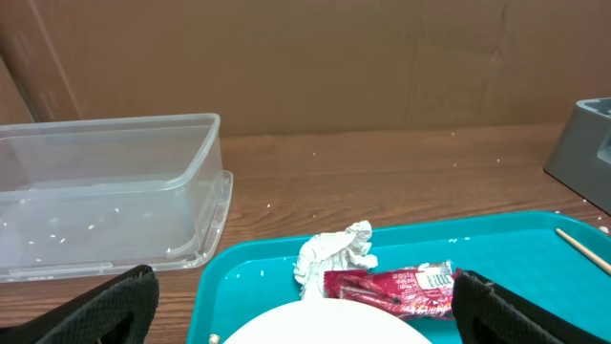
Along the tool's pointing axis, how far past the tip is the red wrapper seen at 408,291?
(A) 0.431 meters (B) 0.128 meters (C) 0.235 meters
(B) 0.128 meters
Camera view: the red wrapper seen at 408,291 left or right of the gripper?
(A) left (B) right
(B) right
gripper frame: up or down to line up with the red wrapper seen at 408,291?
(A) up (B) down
(B) down
